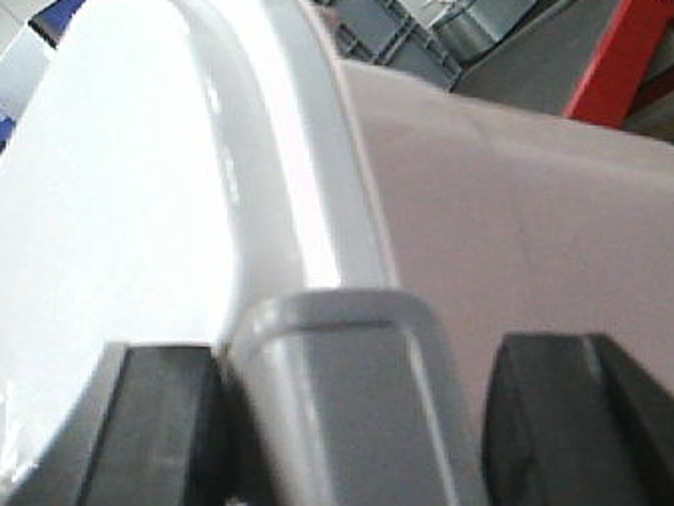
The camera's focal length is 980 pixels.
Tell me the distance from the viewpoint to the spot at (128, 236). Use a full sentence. The camera is separated from the spot at (128, 236) by 0.151 m.
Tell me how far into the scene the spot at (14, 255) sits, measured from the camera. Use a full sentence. The spot at (14, 255) has a depth from the camera of 0.196 m.
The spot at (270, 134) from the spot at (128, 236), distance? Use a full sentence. Measured in 3D, the distance from the spot at (270, 134) to the spot at (128, 236) is 0.032 m.
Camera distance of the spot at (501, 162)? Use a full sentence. By my estimate, the spot at (501, 162) is 0.183 m from the camera.
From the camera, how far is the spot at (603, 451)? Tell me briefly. The camera depth at the spot at (603, 451) is 0.091 m.
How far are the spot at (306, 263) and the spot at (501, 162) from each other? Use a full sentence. Measured point to point, the spot at (306, 263) and the spot at (501, 162) are 0.074 m apart.
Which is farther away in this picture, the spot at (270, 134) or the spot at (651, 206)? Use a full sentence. Of the two, the spot at (270, 134) and the spot at (651, 206), the farther is the spot at (651, 206).
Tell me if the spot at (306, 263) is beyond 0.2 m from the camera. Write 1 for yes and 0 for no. 0
